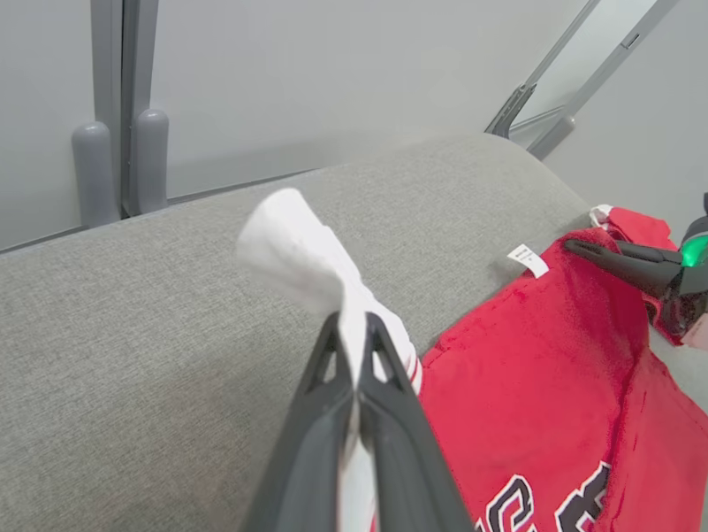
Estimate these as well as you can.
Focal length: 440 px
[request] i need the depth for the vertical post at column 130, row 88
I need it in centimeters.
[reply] Measured from the camera, the vertical post at column 130, row 88 is 45.8 cm away.
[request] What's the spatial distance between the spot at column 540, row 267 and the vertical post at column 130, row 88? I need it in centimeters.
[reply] The segment joining the spot at column 540, row 267 and the vertical post at column 130, row 88 has a length of 45.1 cm.
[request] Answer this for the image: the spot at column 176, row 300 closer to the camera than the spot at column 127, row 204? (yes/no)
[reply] Yes.
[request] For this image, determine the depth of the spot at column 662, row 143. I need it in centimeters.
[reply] The z-distance from the camera to the spot at column 662, row 143 is 103.7 cm.
